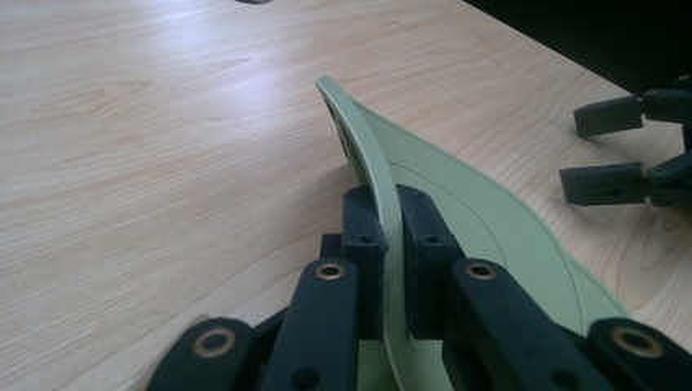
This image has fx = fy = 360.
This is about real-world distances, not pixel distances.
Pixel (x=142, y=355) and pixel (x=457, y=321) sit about 0.116 m from each other.
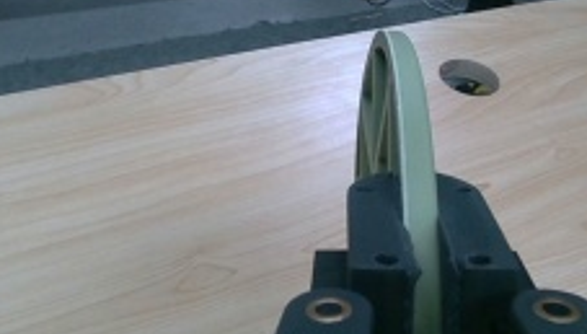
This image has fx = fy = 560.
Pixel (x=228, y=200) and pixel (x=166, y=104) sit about 0.097 m from each other.
